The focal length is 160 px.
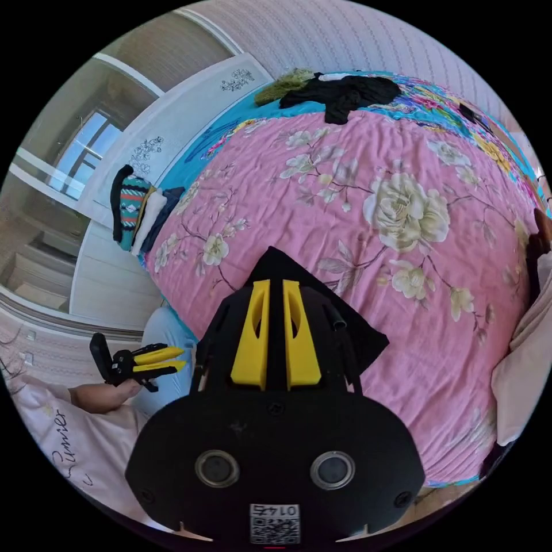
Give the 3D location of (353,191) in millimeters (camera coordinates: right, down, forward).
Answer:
(169, -199, 297)

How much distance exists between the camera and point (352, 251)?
0.269 m

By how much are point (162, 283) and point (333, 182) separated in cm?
64.3

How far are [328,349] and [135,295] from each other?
1767 millimetres

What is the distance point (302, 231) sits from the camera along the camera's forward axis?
1.059 feet

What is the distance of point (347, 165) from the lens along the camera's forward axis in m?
0.314

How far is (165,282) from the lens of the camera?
505mm

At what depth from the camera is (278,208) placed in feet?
1.189

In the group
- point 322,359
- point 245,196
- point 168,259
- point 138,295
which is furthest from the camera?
point 138,295

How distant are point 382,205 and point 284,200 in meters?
0.222

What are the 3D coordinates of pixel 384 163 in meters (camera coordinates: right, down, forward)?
(0.255, -0.283, 0.269)

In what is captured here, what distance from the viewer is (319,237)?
305mm

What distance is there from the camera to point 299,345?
0.071 m

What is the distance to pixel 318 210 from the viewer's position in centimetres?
32.1

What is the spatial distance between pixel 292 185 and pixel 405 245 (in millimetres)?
293

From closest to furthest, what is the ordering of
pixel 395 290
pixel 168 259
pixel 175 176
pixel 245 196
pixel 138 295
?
pixel 395 290 < pixel 245 196 < pixel 168 259 < pixel 175 176 < pixel 138 295

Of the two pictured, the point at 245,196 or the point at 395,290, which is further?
the point at 245,196

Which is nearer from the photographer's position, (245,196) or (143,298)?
(245,196)

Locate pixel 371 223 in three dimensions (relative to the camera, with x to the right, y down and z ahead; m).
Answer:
(0.182, -0.112, 0.267)

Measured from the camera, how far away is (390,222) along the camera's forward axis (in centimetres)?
25.0

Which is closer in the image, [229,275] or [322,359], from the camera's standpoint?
[322,359]

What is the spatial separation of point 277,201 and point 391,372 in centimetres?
42.2

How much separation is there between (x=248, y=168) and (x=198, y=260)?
1.128 feet
